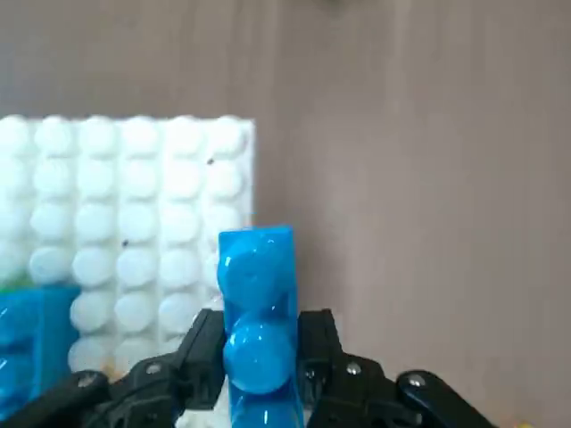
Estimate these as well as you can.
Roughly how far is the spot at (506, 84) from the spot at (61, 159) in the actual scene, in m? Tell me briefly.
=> 0.349 m
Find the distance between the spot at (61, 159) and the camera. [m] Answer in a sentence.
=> The camera is 0.250 m from the spot at (61, 159).
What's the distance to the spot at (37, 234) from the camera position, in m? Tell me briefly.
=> Looks like 0.248 m.
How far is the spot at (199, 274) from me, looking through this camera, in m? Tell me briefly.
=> 0.244 m from the camera.
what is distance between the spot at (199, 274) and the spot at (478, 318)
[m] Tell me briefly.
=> Close to 0.217 m.
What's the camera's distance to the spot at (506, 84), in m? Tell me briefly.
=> 0.276 m or so.
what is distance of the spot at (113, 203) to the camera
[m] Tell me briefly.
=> 0.250 m.
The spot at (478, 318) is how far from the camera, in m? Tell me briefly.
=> Roughly 0.268 m.
